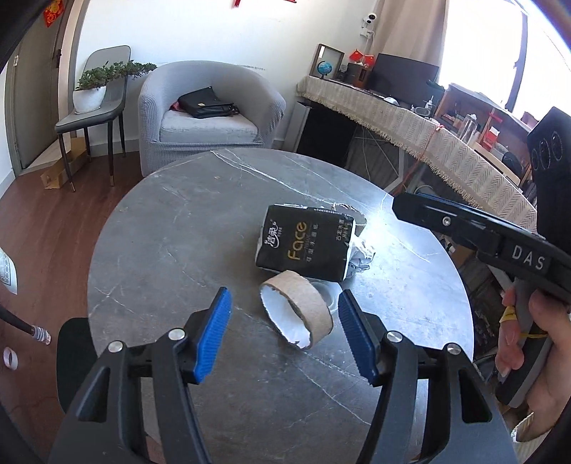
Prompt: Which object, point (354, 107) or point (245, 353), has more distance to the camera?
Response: point (354, 107)

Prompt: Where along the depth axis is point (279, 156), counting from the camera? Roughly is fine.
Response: 38 cm

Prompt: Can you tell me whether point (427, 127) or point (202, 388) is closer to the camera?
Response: point (202, 388)

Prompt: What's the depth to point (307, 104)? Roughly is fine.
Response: 140 cm

